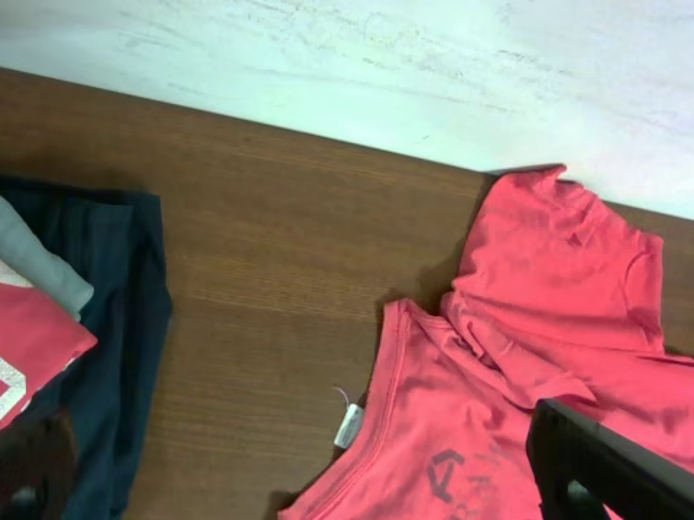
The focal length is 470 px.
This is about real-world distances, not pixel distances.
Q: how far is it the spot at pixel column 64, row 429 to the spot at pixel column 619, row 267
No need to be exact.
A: 47 centimetres
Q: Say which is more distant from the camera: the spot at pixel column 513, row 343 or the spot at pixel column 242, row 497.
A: The spot at pixel column 513, row 343
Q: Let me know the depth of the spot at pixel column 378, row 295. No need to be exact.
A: 38 centimetres
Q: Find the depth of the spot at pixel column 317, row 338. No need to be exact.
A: 36 centimetres
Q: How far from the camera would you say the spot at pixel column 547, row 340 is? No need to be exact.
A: 41 centimetres
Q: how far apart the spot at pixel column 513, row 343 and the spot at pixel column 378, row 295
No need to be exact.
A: 12 centimetres
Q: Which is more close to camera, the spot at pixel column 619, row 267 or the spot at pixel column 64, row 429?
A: The spot at pixel column 64, row 429
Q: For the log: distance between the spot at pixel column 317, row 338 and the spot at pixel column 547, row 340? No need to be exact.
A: 20 centimetres
